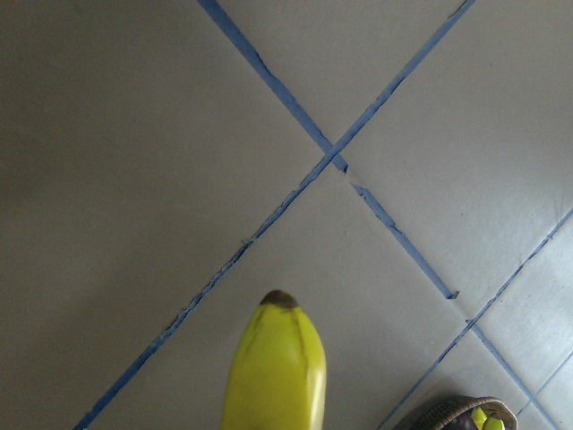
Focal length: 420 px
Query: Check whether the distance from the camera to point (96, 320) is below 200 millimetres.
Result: no
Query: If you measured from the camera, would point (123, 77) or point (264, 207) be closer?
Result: point (123, 77)
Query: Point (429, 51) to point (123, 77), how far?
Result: approx. 264 millimetres
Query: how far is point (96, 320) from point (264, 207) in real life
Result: approx. 163 millimetres
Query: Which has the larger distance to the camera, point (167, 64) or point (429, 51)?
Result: point (429, 51)
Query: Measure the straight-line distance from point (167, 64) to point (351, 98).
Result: approx. 156 millimetres
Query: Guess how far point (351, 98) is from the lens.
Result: approx. 357 millimetres
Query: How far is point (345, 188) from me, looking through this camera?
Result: approx. 394 millimetres
